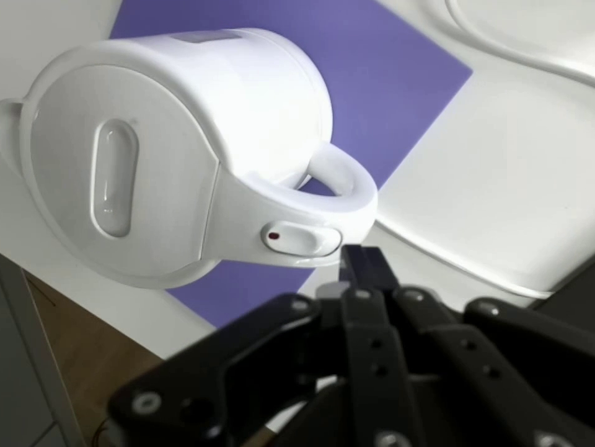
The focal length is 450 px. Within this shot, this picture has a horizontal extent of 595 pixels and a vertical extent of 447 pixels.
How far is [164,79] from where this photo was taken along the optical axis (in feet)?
0.627

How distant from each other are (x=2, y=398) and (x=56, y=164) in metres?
1.675

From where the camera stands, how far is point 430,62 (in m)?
0.323

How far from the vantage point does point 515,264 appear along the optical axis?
0.358m

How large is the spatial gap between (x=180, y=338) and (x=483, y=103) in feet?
1.211

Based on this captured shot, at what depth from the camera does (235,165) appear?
20.0 cm

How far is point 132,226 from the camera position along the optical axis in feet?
0.713

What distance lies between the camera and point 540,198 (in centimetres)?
33.6

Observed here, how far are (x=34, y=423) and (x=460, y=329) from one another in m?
1.957

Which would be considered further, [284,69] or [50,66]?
[284,69]

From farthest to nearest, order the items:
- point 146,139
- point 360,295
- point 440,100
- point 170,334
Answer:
1. point 170,334
2. point 440,100
3. point 146,139
4. point 360,295

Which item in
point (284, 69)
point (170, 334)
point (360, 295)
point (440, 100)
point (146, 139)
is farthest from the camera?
point (170, 334)

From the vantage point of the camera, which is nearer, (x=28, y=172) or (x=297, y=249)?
(x=297, y=249)

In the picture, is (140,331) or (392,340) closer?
(392,340)

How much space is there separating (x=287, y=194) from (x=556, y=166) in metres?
0.221

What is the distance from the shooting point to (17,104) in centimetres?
22.1

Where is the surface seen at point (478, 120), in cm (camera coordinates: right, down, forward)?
(12.8, -7.3, 32.8)

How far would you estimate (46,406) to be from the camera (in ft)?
5.523

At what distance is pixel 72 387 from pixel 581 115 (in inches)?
78.57

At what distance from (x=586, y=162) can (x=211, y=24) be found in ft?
0.950

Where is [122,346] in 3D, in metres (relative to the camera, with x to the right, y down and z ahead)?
(-0.645, 0.453, 1.649)

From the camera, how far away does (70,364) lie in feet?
5.766

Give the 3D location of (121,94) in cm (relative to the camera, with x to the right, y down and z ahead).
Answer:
(-7.7, -5.6, 19.6)
